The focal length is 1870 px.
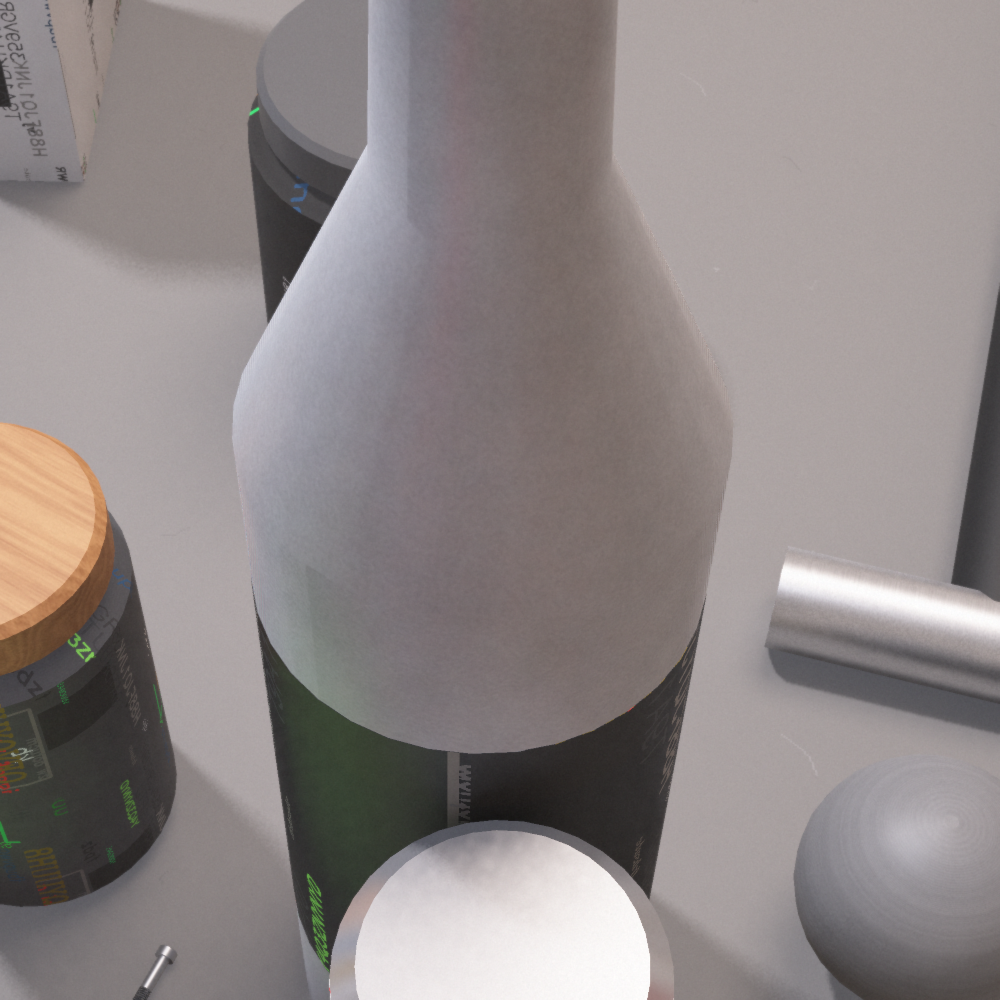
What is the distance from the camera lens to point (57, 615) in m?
0.358

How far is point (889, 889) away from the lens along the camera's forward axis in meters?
0.386

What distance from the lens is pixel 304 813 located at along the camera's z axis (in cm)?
33.5

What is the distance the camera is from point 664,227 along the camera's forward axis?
58.1 cm

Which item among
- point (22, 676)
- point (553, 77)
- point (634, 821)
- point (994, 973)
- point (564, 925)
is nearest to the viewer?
point (553, 77)

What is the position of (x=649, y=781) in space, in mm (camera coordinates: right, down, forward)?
(26, 49, 325)

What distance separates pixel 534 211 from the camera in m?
0.232

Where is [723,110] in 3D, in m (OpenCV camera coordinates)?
(0.074, -0.128, 0.616)

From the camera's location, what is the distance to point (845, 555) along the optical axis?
50.3cm

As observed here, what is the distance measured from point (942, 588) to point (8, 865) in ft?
0.761

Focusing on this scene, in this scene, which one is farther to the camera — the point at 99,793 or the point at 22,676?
the point at 99,793

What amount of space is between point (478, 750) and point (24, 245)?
1.100 feet

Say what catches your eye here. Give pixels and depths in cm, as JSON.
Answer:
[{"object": "ball", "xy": [906, 880], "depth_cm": 38.5}]

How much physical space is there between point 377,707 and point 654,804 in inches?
2.90

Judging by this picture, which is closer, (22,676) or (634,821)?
(634,821)

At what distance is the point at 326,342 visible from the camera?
0.253 meters

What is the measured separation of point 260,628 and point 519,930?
2.54 inches

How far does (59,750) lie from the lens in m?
0.383
